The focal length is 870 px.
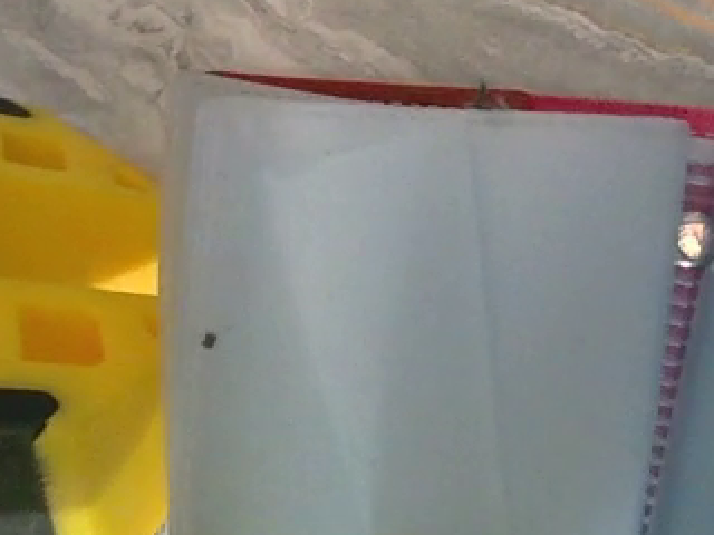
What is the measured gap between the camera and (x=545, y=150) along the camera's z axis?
112mm

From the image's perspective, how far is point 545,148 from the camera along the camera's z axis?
0.368 ft

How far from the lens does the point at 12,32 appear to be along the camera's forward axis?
0.17 m

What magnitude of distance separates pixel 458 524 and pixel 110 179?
7.1cm

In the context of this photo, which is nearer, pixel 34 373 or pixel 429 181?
pixel 34 373

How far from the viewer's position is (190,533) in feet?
0.36

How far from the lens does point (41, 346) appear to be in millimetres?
102

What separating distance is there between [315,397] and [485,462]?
23mm

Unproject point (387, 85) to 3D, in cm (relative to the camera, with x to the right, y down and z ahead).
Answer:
(0.4, -2.7, 13.2)

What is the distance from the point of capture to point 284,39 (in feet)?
0.46

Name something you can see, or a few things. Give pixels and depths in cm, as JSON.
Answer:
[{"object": "pale blue pocket leaf", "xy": [315, 368], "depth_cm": 11.4}]

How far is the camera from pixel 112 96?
15.7 centimetres

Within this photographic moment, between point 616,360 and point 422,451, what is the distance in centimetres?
2.6

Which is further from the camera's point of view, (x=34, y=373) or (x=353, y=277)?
(x=353, y=277)

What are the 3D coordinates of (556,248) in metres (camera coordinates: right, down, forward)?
(0.024, -0.002, 0.110)

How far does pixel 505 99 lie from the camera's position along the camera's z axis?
0.12 meters
